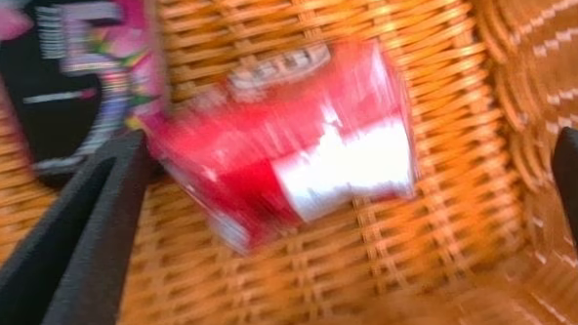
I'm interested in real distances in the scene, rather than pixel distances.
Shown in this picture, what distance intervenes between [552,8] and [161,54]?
11.0 cm

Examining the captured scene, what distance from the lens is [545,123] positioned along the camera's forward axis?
7.61 inches

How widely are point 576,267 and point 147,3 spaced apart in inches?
5.46

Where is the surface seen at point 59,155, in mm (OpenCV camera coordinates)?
(-63, -2, 173)

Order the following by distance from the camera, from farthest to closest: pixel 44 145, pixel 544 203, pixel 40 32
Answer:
pixel 544 203 > pixel 44 145 > pixel 40 32

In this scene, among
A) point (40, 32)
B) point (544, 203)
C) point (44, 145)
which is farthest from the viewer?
point (544, 203)

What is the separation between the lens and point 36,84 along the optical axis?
157mm

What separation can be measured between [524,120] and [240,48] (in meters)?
0.096

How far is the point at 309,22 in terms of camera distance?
0.703 feet

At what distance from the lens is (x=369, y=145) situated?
154 millimetres

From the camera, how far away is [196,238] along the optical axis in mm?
213

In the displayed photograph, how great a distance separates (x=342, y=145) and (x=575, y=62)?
0.245 ft

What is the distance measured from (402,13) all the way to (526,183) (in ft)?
0.229

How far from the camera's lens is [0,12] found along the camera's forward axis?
0.143 m

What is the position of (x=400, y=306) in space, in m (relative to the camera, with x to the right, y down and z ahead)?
(0.036, 0.047, 0.203)

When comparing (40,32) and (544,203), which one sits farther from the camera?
(544,203)

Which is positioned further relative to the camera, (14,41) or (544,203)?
(544,203)

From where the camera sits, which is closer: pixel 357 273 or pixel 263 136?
pixel 263 136

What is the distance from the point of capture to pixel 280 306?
0.211 m

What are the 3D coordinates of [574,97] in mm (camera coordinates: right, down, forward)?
(81, -18, 179)

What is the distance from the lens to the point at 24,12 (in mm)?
144

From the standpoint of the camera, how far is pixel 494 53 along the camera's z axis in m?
0.207

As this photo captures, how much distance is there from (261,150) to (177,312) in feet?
0.283
